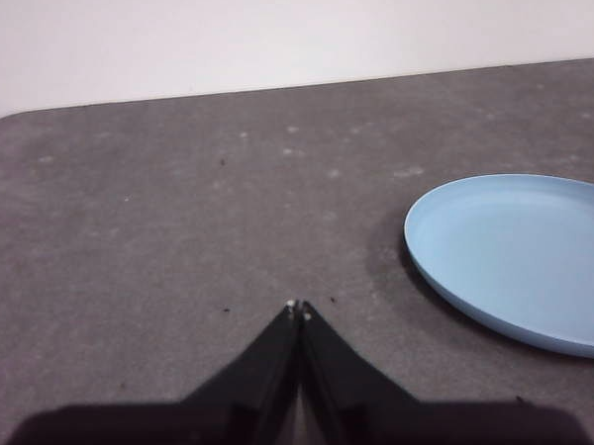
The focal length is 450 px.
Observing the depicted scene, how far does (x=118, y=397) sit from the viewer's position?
0.835ft

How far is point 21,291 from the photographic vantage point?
1.111 ft

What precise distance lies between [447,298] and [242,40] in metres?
0.586

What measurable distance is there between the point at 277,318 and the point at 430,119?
0.546 metres

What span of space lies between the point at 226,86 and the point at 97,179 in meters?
0.332

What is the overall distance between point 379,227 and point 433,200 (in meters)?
0.050

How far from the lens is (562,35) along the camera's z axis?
0.807 metres

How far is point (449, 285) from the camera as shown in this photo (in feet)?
1.019

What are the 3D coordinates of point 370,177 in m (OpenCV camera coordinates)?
(0.077, -0.047, 0.471)

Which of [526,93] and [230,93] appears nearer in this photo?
[526,93]

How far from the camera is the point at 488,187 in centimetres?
39.7

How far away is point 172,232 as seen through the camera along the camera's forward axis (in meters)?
0.398

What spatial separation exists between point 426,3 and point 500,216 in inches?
19.96

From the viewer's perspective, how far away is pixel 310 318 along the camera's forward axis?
4.66 inches

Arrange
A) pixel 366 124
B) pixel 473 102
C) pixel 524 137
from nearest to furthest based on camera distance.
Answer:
pixel 524 137
pixel 366 124
pixel 473 102

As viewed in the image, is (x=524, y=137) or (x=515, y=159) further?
(x=524, y=137)

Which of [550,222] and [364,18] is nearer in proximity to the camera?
[550,222]

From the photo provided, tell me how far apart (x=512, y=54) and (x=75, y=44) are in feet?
2.404

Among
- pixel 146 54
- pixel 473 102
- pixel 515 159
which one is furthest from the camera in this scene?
pixel 146 54

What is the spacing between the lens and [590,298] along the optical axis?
29.4 cm

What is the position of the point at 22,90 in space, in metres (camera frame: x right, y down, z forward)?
(-0.431, -0.207, 0.711)

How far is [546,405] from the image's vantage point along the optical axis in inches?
9.25

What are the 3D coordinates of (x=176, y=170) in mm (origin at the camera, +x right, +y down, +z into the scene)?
(-136, -59, 510)
